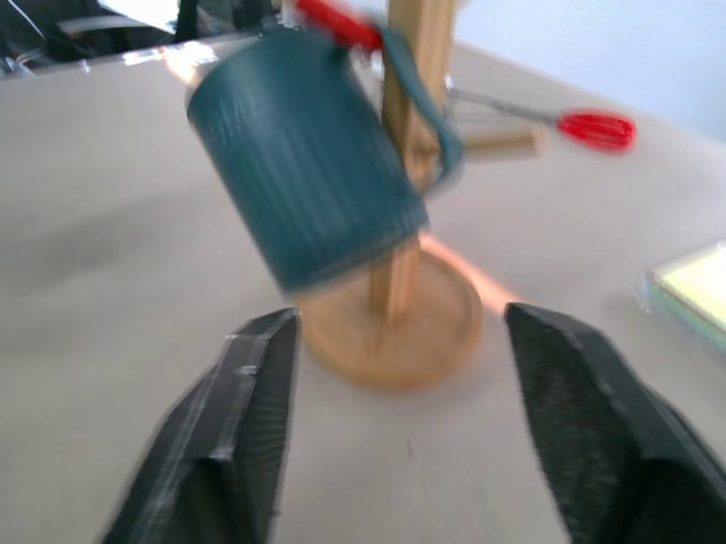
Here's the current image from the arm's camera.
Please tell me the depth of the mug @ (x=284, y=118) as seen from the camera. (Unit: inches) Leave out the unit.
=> 6.5
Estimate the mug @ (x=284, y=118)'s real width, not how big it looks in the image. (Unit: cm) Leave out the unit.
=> 6.7
